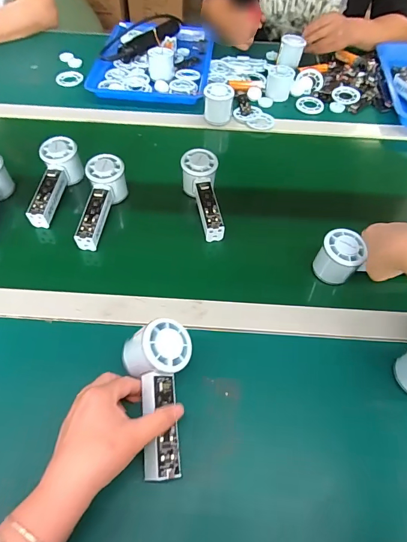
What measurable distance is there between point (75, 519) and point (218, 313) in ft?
0.868

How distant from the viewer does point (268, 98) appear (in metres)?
0.774

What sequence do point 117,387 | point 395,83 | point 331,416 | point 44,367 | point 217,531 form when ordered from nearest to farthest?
1. point 117,387
2. point 217,531
3. point 331,416
4. point 44,367
5. point 395,83

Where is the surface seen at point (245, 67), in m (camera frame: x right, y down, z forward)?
(0.097, -0.469, 0.833)

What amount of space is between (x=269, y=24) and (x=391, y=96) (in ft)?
1.402

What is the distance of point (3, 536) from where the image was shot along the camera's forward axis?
0.275 meters

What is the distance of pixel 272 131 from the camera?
719mm

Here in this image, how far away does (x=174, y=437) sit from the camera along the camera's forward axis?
35.6 cm

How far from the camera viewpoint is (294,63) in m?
0.832

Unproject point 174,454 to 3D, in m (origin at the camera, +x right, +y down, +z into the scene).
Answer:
(-0.028, 0.177, 0.349)

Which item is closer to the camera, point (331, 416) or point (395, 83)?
point (331, 416)

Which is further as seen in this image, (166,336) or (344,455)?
(344,455)

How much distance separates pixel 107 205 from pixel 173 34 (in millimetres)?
580

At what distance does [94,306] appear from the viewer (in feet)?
1.537

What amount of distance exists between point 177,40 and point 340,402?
0.884 metres

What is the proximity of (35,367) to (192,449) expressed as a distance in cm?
29.4

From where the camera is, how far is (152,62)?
0.776 meters

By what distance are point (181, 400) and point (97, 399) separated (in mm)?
139

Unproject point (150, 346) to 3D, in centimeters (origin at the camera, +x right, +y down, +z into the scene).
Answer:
(-5.3, 7.7, 36.6)

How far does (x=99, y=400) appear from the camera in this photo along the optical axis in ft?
1.086

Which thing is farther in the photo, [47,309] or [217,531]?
[47,309]

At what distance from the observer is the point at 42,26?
3.018 ft

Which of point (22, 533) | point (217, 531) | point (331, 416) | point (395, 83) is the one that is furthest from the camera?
point (395, 83)
